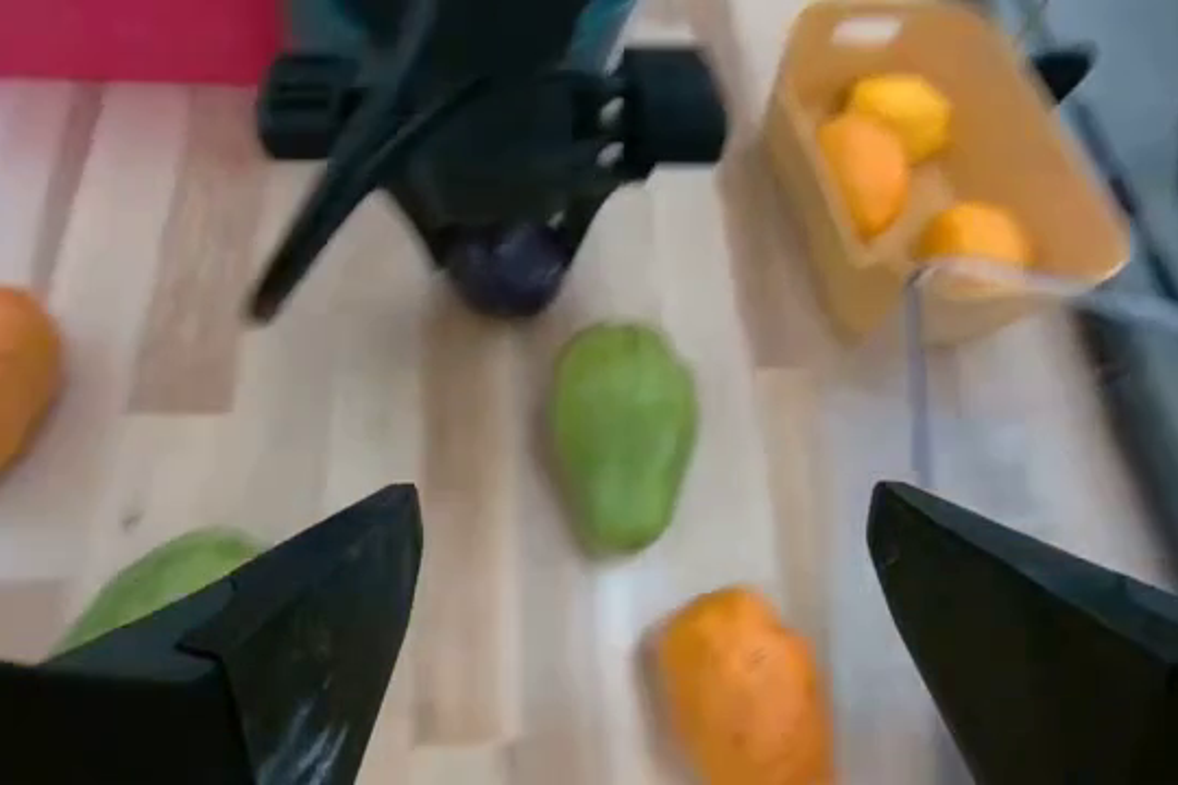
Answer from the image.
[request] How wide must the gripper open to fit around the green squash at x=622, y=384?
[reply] 0.062 m wide.
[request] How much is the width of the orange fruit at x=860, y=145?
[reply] Somewhere near 0.042 m.
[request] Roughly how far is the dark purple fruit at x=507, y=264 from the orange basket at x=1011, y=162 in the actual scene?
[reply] Best guess: 0.320 m.
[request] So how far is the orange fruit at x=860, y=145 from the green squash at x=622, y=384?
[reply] Close to 0.216 m.
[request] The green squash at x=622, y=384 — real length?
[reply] Roughly 0.101 m at its longest.
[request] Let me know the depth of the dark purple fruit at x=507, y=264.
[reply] Maybe 0.336 m.
